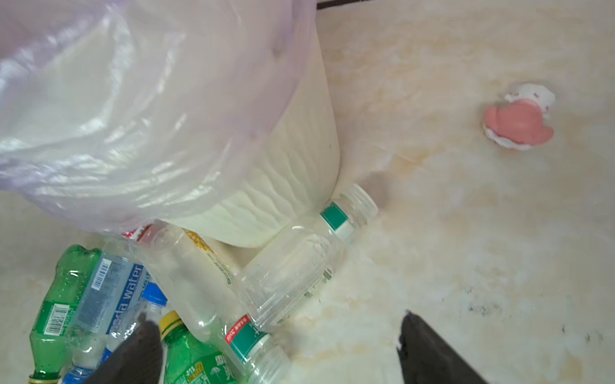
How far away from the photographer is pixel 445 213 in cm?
33.9

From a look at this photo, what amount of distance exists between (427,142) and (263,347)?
27.7 centimetres

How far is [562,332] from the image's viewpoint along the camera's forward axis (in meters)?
0.284

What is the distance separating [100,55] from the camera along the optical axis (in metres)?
0.098

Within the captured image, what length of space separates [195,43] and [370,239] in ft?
0.921

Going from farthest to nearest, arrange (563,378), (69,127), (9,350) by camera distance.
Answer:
(9,350), (563,378), (69,127)

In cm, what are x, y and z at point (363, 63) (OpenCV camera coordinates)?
(7.9, -17.8, 43.8)

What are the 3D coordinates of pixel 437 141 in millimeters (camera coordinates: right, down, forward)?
(151, -58, 368)

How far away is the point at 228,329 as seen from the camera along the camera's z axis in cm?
30.6

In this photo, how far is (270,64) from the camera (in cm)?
15.9

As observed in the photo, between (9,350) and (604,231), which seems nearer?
(604,231)

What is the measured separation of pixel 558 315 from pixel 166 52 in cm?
35.4

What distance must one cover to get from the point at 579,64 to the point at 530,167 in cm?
13.3

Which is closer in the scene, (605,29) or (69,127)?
(69,127)

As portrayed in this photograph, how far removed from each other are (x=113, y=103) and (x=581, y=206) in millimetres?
390

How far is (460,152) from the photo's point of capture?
14.05 inches

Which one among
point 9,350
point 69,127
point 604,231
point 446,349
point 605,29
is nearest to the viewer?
point 446,349

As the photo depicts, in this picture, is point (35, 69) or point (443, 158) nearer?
point (35, 69)

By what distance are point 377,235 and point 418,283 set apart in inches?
2.32

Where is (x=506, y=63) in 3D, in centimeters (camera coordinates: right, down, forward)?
(24.0, -14.8, 37.9)

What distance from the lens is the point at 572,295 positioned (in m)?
0.291

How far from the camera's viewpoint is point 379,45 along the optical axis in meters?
0.442

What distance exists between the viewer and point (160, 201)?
0.575ft
